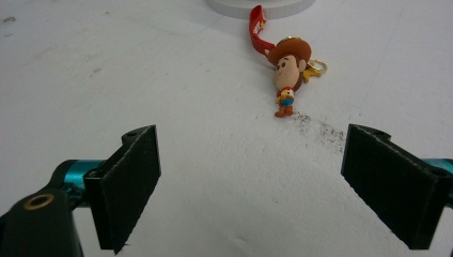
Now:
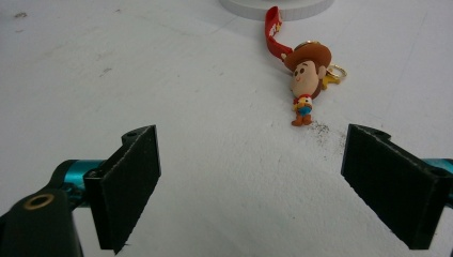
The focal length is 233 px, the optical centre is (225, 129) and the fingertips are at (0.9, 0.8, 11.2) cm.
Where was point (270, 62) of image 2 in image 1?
[255, 58]
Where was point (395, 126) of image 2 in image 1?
[372, 115]
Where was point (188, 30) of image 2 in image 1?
[176, 30]
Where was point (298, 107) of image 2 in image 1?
[281, 99]
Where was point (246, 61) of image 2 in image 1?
[231, 58]
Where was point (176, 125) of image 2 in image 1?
[165, 121]
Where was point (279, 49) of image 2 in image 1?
[262, 46]
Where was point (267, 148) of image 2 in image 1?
[252, 138]
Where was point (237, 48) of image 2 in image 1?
[223, 46]
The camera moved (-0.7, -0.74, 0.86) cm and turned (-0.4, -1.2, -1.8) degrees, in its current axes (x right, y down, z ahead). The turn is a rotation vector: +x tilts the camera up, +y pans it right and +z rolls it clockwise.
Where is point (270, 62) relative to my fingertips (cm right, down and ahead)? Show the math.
In image 1: (255, 58)
Lens distortion: small
With the camera's turn undone = (255, 58) rotated by (0.4, 1.2, 1.8) degrees = (262, 57)
Disparity in x = 262 - 270 = -8 px, too small to triangulate
Depth by eye ≈ 24.2 cm
Right of the camera = (x - centre x) × depth / focal length = (270 - 225) × 24.2 / 233 = 4.7 cm
Down from the camera = (y - centre y) × depth / focal length = (62 - 129) × 24.2 / 233 = -7.0 cm
From the fingertips = (right, down, depth) - fingertips = (4.7, -7.0, 24.2) - (0.9, 0.8, 11.2) = (3.8, -7.8, 13.0) cm
Between the fingers? no
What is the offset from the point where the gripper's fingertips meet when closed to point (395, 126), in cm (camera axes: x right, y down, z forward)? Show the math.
In image 1: (372, 115)
Lens distortion: small
With the camera's turn undone = (372, 115) rotated by (0.4, 1.2, 1.8) degrees = (379, 118)
Disparity in x = 379 - 395 = -16 px
Pixels from centre = 379 - 225 = 154 px
Depth = (focal length × move right - pixels from centre × move ahead) / disparity = (233 × (-0.7) - 154 × 0.86) / (-16) = (-163.1 - 132.44) / (-16) = -295.54 / (-16) = 18.5 cm
Right of the camera ≈ 13.7 cm
Down from the camera ≈ -0.2 cm
From the fingertips = (right, down, depth) - fingertips = (13.7, -0.2, 18.5) - (0.9, 0.8, 11.2) = (12.8, -1.0, 7.3) cm
Between the fingers? no
